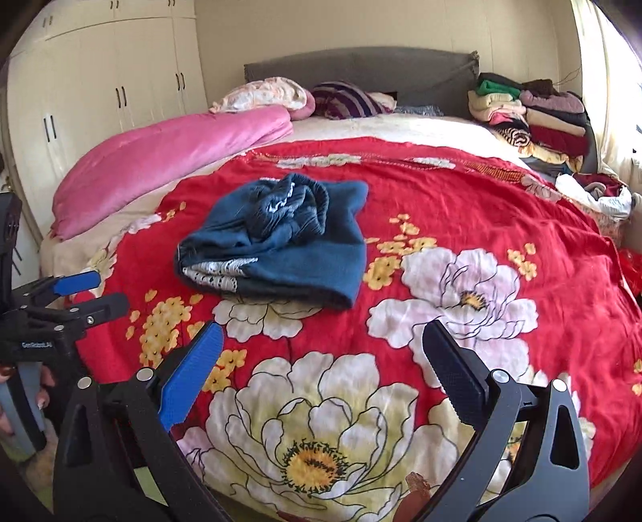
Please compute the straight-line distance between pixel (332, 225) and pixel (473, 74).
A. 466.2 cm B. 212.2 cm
B. 212.2 cm
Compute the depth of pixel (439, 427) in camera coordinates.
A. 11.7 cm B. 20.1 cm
A. 11.7 cm
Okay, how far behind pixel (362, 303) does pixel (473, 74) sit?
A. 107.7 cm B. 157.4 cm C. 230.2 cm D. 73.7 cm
A. 107.7 cm
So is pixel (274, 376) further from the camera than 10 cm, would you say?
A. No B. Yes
B. Yes
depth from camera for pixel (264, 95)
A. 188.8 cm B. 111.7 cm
B. 111.7 cm
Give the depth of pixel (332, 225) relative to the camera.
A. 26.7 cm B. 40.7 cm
A. 26.7 cm
